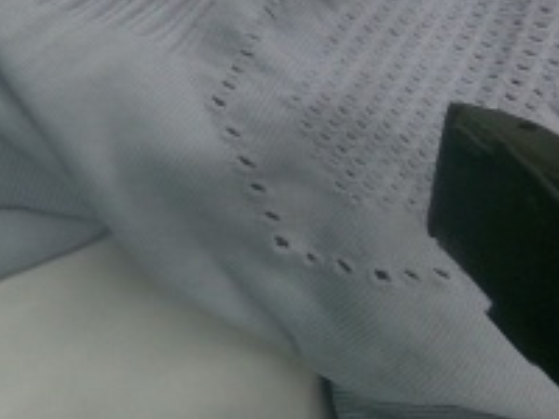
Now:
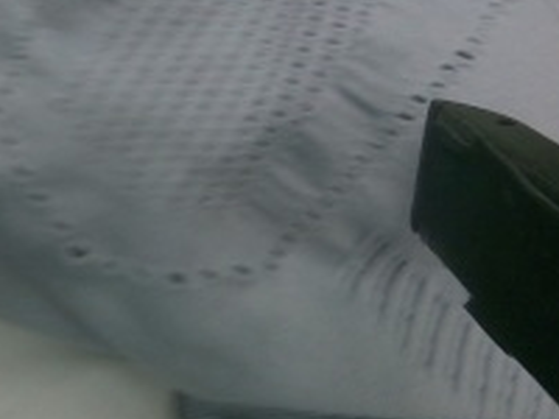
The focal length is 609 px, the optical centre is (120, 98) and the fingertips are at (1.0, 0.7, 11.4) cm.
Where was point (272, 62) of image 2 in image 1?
[486, 77]
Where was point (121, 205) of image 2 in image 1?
[334, 201]
